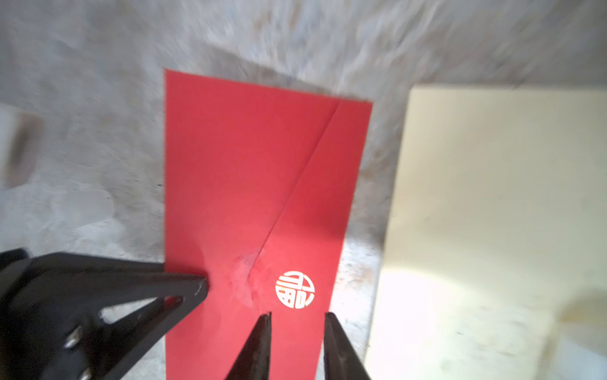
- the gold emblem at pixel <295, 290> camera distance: 141 mm.
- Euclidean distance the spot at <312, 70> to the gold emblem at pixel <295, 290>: 125 mm.
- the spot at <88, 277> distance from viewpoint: 102 mm.
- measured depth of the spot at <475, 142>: 101 mm.
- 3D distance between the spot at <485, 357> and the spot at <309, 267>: 104 mm.
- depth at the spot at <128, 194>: 179 mm.
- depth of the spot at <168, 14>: 137 mm.
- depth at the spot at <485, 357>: 115 mm.
